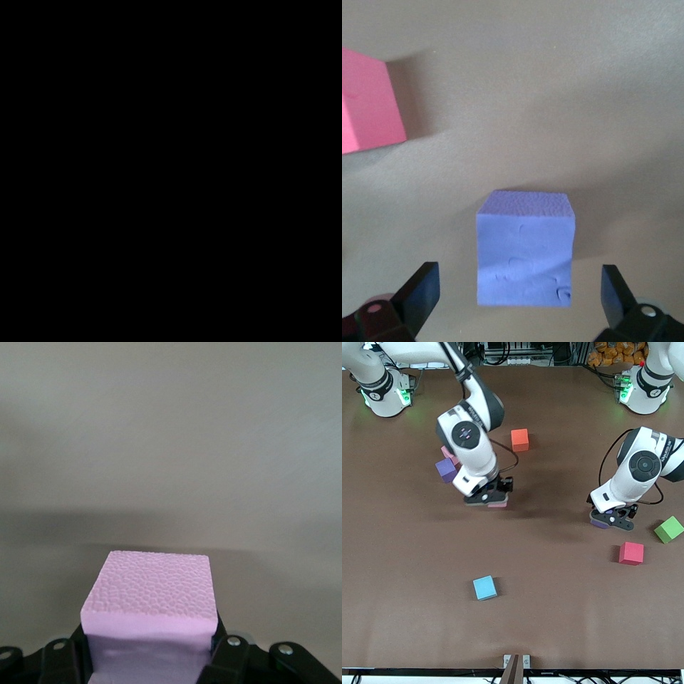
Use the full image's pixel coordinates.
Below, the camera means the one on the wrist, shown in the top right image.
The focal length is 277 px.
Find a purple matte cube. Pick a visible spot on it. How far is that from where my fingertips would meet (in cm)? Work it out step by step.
Where the fingertips would meet: pixel (520, 278), depth ~ 16.4 cm
Purple matte cube: pixel (525, 250), depth ~ 16.6 cm
Forward = object depth - fingertip depth = 16.6 - 16.4 = 0.2 cm
Right of the fingertips ~ 0.3 cm
Down from the fingertips ~ -1.6 cm
Straight-line distance = sqrt(forward**2 + right**2 + down**2) = sqrt(0.2**2 + 0.3**2 + (-1.6)**2) = 1.6 cm
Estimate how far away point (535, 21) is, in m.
0.196
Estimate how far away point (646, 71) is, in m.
0.202
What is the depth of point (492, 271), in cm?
16.9
